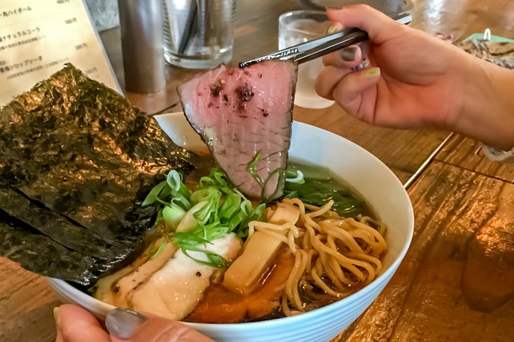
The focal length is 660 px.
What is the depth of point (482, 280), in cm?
37.7
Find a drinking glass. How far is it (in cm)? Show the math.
Pixel: (311, 68)
Endpoints: (300, 10), (311, 108)
Apparent size = sqrt((311 - 300)^2 + (108 - 10)^2) = 99 px
Actual size ≈ 8.3 cm
Depth = focal length * actual size / apparent size = 660 * 8.3 / 99 = 55.3 cm
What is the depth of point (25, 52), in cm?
45.3
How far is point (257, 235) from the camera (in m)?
0.36
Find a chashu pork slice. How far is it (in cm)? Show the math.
Pixel: (245, 121)
Endpoints: (229, 66), (268, 199)
Apparent size = sqrt((268 - 229)^2 + (199 - 66)^2) = 139 px
Actual size ≈ 7.9 cm
Depth = focal length * actual size / apparent size = 660 * 7.9 / 139 = 37.5 cm
